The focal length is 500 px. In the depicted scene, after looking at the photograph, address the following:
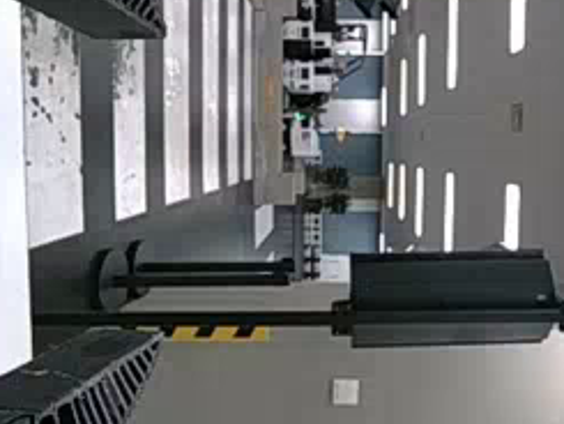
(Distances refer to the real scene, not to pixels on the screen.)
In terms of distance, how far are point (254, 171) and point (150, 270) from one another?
4.179m

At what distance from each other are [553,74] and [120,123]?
2.934 metres

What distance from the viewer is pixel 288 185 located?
7.182m

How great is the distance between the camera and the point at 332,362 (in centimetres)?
244.3

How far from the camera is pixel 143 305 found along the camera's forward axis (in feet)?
9.038

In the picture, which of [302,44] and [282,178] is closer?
[282,178]

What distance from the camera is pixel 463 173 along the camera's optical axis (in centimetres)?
585.7

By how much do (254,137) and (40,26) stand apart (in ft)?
16.180

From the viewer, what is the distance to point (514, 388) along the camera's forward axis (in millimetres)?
2351

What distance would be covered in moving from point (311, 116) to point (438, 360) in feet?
25.326

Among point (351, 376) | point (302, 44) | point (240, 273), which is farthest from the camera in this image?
point (302, 44)

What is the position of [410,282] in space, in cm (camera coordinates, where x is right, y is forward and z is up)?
(44.4, 168.3, -24.1)

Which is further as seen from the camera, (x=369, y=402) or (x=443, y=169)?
(x=443, y=169)

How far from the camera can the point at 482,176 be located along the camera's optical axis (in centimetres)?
506.0

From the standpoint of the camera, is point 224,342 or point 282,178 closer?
point 224,342

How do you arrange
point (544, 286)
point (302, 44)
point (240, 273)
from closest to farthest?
point (544, 286)
point (240, 273)
point (302, 44)

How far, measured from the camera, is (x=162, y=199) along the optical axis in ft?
10.798

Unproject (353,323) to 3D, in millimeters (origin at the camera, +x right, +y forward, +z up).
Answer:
(238, 1642, -366)

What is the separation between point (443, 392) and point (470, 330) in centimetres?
83.3

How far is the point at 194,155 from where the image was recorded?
13.087 feet

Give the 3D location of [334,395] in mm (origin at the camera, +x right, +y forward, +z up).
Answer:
(264, 2456, -889)

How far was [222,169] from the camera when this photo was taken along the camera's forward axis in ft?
16.243

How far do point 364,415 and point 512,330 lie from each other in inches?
40.71
